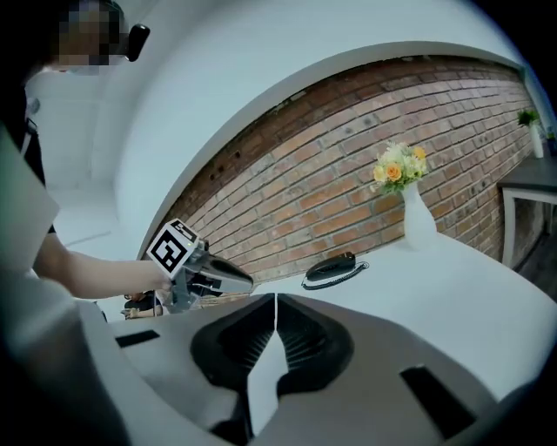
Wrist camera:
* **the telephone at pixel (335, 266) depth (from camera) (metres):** 0.404
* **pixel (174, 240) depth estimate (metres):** 0.174
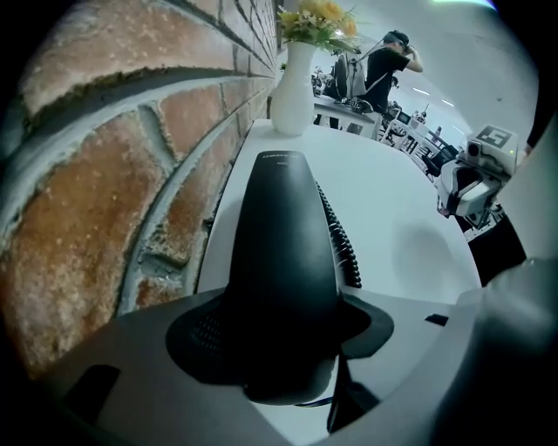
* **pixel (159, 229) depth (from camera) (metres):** 0.060
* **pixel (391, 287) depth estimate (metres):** 0.108
